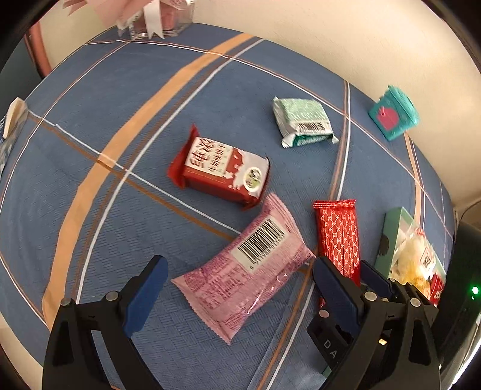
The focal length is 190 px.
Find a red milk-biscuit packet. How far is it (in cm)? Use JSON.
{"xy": [216, 168], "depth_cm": 13.9}
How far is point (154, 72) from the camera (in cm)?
18.4
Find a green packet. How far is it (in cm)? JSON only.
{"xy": [303, 121], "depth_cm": 17.3}
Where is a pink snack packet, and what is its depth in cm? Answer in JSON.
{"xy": [233, 285], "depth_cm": 11.2}
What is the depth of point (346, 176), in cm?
19.4
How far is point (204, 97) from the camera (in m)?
0.18
